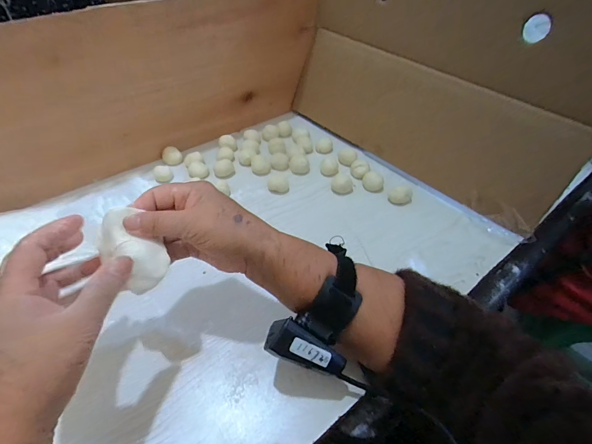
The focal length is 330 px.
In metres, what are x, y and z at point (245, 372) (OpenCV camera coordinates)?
(-0.051, 0.152, 0.332)

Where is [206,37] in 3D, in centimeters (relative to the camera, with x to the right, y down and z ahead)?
(-13.2, -27.1, 48.3)

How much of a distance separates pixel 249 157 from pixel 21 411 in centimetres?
41.9

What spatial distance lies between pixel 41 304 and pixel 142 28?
14.52 inches

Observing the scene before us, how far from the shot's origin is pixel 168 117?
0.529 meters

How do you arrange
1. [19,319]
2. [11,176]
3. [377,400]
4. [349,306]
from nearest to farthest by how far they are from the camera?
[19,319] < [349,306] < [377,400] < [11,176]

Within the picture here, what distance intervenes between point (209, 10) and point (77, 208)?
33.5 cm

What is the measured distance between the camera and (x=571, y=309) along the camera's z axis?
0.709m

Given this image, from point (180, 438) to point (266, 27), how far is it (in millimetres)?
544

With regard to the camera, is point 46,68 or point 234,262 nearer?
point 234,262

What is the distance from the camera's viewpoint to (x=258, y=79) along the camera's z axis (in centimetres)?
57.5

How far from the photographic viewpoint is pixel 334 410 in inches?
12.14

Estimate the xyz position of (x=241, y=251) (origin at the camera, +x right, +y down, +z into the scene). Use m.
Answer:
(-0.046, 0.025, 0.281)

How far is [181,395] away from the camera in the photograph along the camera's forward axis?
315mm

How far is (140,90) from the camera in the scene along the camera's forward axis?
18.73 inches

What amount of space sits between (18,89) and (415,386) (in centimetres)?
53.8

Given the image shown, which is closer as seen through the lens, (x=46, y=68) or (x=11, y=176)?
(x=46, y=68)

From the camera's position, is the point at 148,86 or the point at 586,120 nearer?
the point at 586,120

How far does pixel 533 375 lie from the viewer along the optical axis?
0.242 metres

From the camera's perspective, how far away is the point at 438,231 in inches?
18.49

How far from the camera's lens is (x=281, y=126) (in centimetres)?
60.0

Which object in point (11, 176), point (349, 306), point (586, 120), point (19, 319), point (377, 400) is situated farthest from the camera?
point (11, 176)

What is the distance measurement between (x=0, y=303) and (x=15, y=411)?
0.065 metres
